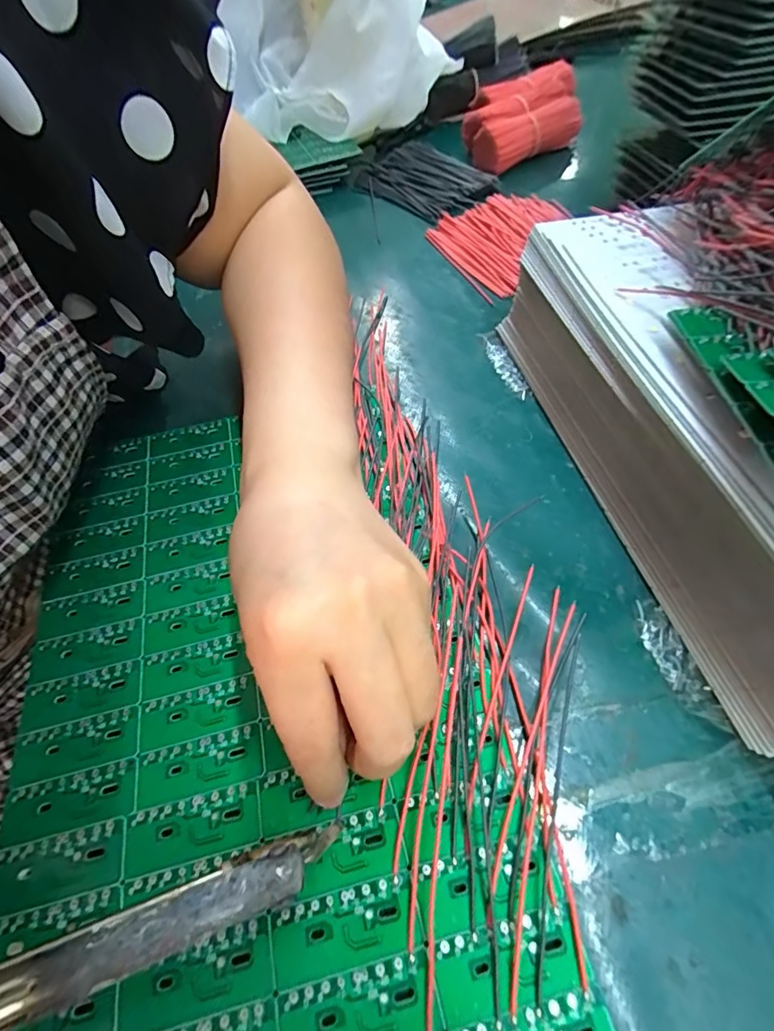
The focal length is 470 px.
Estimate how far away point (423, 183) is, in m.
0.436
